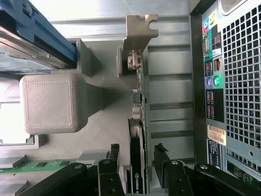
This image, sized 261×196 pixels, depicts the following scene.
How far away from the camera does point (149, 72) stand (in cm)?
22.1

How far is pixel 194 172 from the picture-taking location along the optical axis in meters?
0.098

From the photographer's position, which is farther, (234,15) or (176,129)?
(176,129)

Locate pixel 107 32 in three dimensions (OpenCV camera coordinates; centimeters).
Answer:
(-3.0, -9.2, 21.8)

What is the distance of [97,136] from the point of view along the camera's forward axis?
0.216m

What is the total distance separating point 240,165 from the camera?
0.172m

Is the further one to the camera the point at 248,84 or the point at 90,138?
the point at 90,138

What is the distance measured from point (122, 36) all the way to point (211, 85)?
131mm

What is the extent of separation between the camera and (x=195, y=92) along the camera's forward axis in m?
0.207

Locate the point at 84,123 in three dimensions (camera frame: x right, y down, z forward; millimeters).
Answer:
(-24, 12, 84)

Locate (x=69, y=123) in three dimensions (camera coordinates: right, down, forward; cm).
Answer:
(-2.8, 1.1, 7.5)

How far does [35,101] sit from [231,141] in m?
0.175

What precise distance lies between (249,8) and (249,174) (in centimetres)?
15.2

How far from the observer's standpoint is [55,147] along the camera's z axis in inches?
8.42

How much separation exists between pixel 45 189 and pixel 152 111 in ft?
0.542

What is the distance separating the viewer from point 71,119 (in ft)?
0.245

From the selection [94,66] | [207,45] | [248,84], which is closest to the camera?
[248,84]

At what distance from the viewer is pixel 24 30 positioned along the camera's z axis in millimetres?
87

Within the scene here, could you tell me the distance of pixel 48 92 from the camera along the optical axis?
2.91 inches

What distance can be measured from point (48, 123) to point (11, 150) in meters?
0.189

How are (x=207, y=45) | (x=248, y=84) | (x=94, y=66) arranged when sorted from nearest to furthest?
(x=248, y=84), (x=207, y=45), (x=94, y=66)

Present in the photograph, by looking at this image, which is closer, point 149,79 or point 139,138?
point 139,138

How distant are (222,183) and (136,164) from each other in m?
0.074
